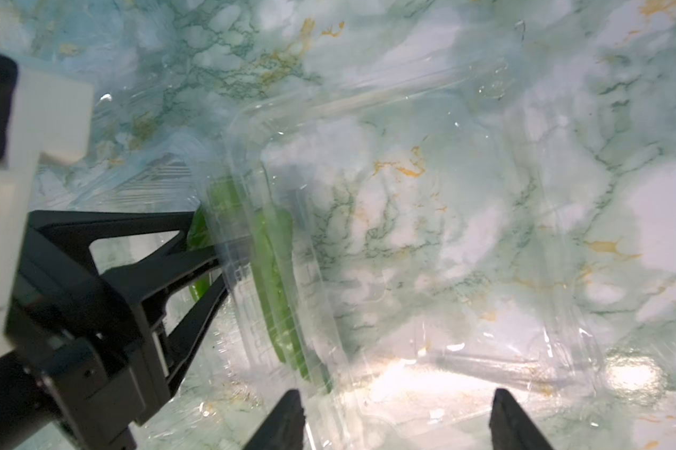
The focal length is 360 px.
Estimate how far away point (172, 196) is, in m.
0.234
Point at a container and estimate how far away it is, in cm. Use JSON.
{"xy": [400, 291], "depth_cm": 19.1}
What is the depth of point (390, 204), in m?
0.187
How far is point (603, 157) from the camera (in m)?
0.154
